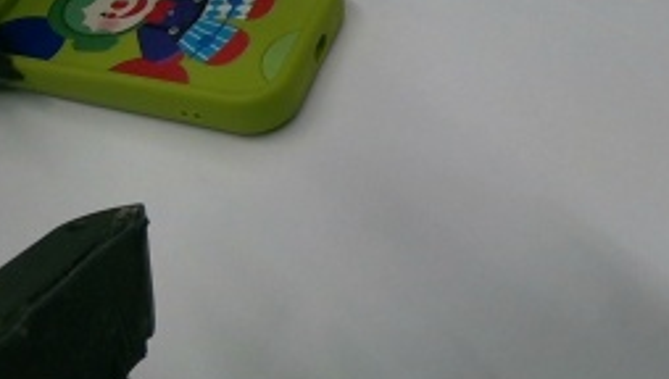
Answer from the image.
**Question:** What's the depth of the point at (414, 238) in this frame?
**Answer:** approximately 6.1 in

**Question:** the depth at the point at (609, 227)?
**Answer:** approximately 6.0 in

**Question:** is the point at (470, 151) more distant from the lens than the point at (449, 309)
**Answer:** yes

